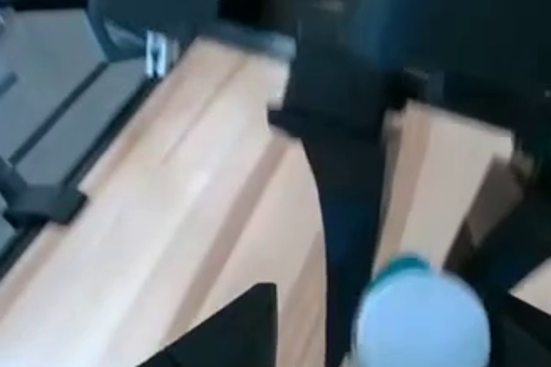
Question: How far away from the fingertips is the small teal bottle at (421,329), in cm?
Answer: That's about 1.9 cm.

